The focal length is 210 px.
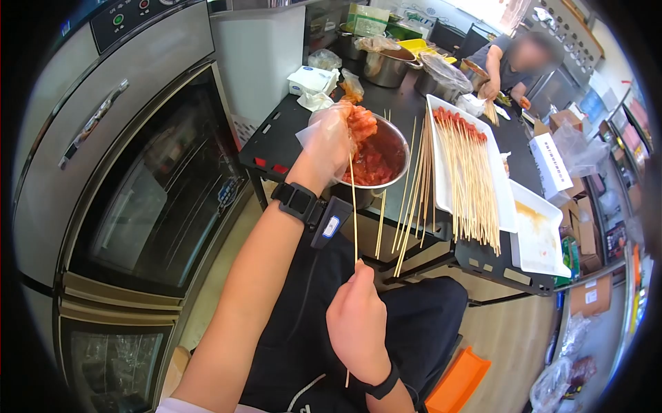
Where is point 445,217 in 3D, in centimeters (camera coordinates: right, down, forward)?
(23.1, 2.1, 40.4)

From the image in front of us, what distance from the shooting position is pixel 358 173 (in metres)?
0.344

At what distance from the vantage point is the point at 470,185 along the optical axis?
0.418 m

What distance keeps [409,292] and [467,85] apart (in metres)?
0.625

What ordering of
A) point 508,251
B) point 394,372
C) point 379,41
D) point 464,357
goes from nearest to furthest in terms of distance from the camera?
point 394,372
point 508,251
point 379,41
point 464,357

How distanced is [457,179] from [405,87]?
0.402 meters

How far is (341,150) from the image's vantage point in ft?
0.871

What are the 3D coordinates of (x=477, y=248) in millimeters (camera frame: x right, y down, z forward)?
(310, 90, 385)

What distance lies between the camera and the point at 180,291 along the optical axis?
0.539m

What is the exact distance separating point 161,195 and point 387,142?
0.536 metres

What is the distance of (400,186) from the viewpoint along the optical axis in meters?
0.420

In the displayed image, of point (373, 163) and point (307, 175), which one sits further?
point (373, 163)

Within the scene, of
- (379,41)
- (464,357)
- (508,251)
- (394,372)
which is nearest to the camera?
(394,372)

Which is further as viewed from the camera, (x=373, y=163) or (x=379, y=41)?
(x=379, y=41)

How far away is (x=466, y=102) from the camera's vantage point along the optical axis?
22.31 inches

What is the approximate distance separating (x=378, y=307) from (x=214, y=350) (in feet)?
0.583

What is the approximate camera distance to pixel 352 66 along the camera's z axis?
2.162 feet

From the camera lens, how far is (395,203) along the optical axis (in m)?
0.402

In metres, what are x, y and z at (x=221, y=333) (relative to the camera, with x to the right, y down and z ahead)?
(-0.116, 0.129, 0.164)

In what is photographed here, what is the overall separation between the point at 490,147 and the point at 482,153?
4.9 cm

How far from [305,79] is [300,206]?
1.303ft

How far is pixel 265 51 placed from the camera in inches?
14.08

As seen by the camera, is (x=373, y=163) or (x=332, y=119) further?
(x=373, y=163)
